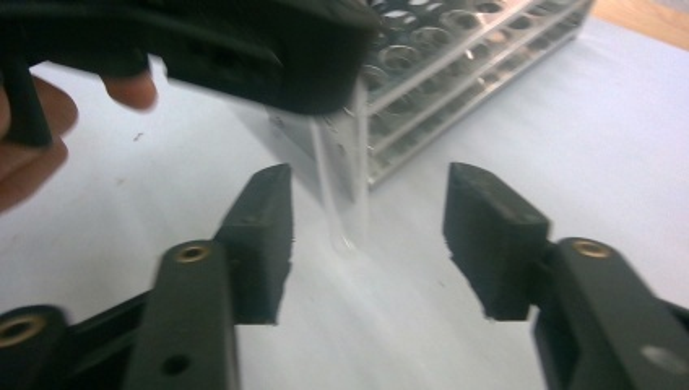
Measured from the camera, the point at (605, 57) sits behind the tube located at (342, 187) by 0.054m.
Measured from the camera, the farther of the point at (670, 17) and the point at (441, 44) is the point at (670, 17).
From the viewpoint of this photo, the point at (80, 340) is 0.061m away.
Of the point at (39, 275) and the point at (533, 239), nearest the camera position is the point at (533, 239).
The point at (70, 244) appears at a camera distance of 0.211m.
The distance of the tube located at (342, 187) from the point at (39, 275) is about 0.182m.
